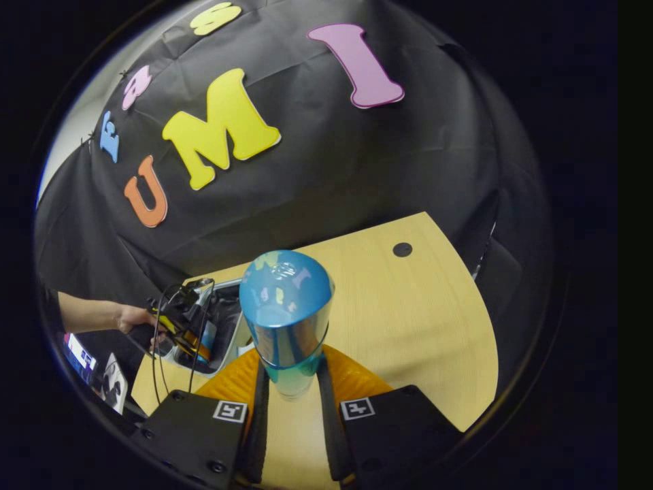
When you look at this picture and think about how far things are from the camera, which would you say is nearer, the spot at pixel (209,158) or the spot at pixel (152,226)? Answer in JSON. Answer: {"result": "spot at pixel (209,158)"}
The spot at pixel (152,226) is how far from the spot at pixel (305,212), in centimeters? Answer in JSON. Answer: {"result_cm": 59.5}
Between the spot at pixel (285,269) and the spot at pixel (209,158), how far is it, in centimeters? Answer in JSON. Answer: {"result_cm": 59.9}
Seen from the camera, which is farther off, the spot at pixel (285,269) or the spot at pixel (292,209)? Answer in JSON. Answer: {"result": "spot at pixel (292,209)"}
In the actual world, the spot at pixel (437,205) is how far from the spot at pixel (436,113), in centimeters? Answer in JSON. Answer: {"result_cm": 29.6}
